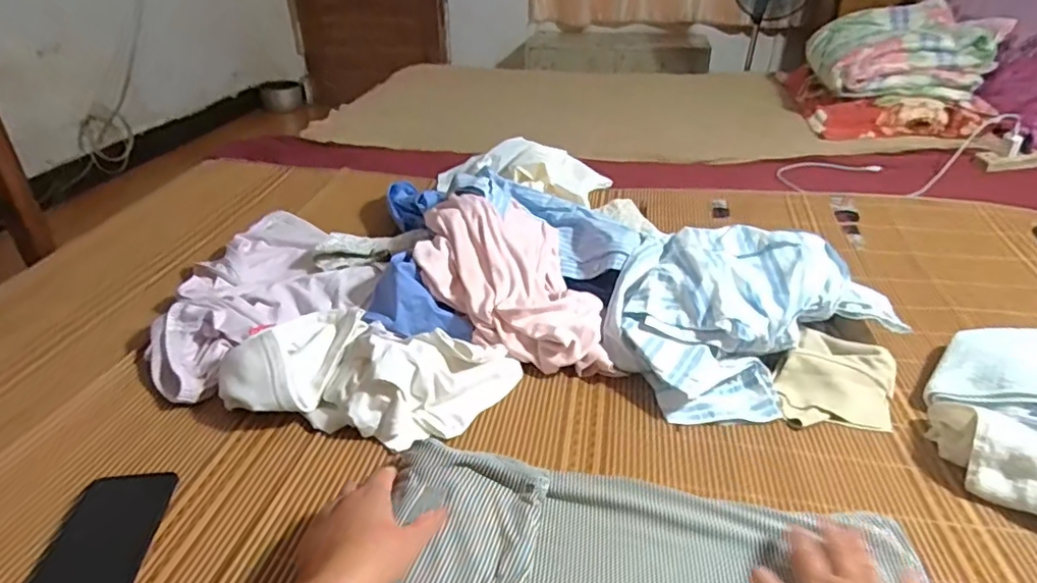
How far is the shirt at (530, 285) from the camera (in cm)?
81.0
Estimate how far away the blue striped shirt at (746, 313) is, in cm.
79.0
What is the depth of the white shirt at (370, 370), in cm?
69.0
